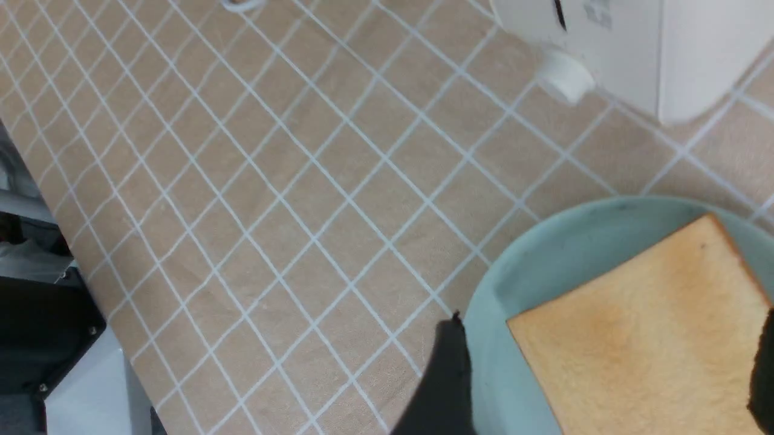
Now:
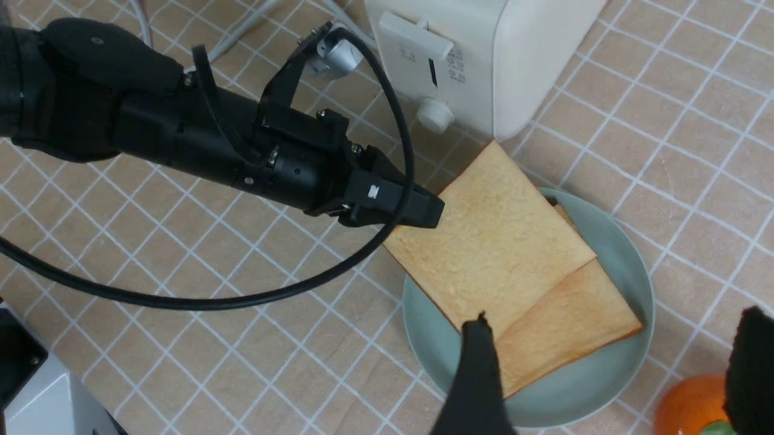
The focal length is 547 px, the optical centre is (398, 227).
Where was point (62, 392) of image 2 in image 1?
[117, 369]
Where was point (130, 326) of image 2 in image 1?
[180, 312]
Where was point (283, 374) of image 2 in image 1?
[328, 411]
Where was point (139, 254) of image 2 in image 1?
[196, 228]
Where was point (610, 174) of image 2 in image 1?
out of view
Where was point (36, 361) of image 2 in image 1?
[94, 331]
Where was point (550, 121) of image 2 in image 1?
[765, 92]
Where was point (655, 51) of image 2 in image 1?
out of view
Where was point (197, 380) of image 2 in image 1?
[238, 393]
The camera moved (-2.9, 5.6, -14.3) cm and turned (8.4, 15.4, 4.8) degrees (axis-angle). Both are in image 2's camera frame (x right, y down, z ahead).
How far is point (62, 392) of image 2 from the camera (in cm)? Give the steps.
Match in image 1: (117, 369)
Lens distortion: small
Without the rotation = (117, 369) rotated by (-8.4, -15.4, -4.8) degrees = (-111, 538)
Disparity in x = -111 − 62 = -173 px
Pixels from centre = -111 − 398 = -509 px
Depth = (focal length × move right − pixels from centre × move ahead) / disparity = (547 × (-2.9) − (-509) × (-14.3)) / (-173) = (-1586.3 − 7278.7) / (-173) = -8865 / (-173) = 51.2 cm
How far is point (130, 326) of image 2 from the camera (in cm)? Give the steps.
Match in image 1: (180, 312)
Lens distortion: small
Without the rotation = (180, 312) rotated by (-8.4, -15.4, -4.8) degrees = (-17, 448)
Disparity in x = -17 − 130 = -147 px
Pixels from centre = -17 − 398 = -415 px
Depth = (focal length × move right − pixels from centre × move ahead) / disparity = (547 × (-2.9) − (-415) × (-14.3)) / (-147) = (-1586.3 − 5934.5) / (-147) = -7520.8 / (-147) = 51.2 cm
